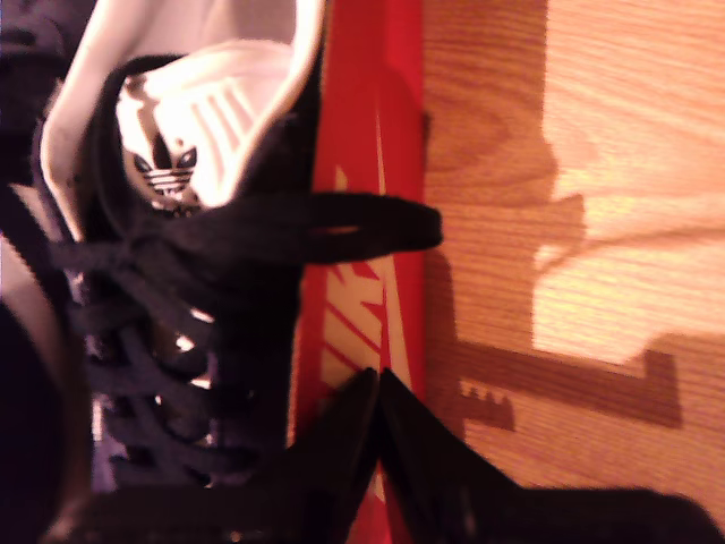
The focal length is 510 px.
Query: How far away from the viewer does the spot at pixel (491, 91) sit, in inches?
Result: 7.2 inches
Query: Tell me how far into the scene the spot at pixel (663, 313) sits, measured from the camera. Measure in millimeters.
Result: 148 millimeters
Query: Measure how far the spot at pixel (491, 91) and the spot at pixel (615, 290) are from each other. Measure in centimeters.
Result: 8.2 centimeters
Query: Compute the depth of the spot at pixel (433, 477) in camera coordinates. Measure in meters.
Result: 0.080 meters
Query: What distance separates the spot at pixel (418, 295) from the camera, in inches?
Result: 6.9 inches
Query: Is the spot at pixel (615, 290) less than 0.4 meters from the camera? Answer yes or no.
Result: yes
